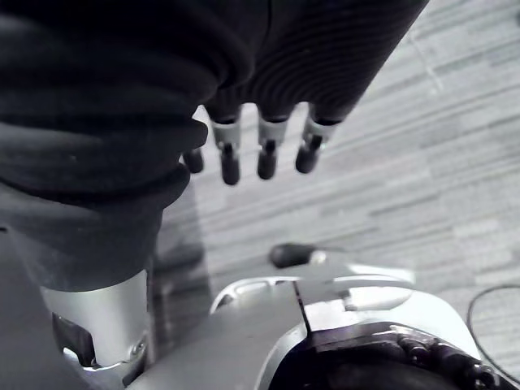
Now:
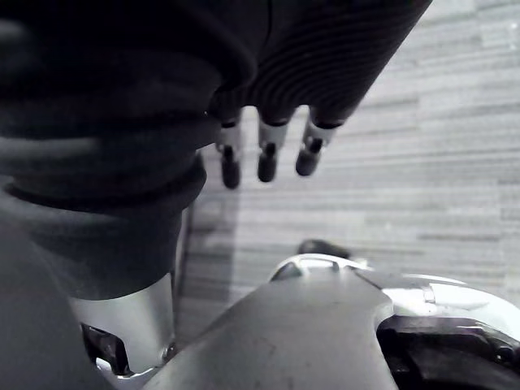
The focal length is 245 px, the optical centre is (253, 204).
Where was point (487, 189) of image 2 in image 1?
[413, 156]
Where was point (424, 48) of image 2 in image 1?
hidden
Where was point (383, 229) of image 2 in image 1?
[338, 216]
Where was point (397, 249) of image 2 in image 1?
[355, 231]
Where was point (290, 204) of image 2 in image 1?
[248, 217]
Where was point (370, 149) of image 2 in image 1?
hidden
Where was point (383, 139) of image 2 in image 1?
hidden
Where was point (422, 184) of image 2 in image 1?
[359, 166]
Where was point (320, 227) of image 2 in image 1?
[282, 230]
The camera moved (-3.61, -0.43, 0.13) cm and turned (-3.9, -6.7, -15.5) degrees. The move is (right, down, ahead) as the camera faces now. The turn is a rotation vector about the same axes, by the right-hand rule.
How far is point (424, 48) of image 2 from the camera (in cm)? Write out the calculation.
In image 1: hidden, so can't triangulate
Depth ~ 57.0 cm
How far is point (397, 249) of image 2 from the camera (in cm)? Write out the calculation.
In image 1: (355, 231)
Lens distortion: small
Corrected for the turn = (355, 231) rotated by (3.9, 6.7, 15.5) degrees = (380, 247)
Parallax in x = 380 - 397 = -17 px
Pixels from centre = 380 - 253 = 127 px
Depth = (focal length * move right - pixels from centre * move ahead) / parallax = (245 * (-3.61) - 127 * 0.13) / (-17) = (-884.45 - 16.51) / (-17) = -900.96 / (-17) = 53.0 cm
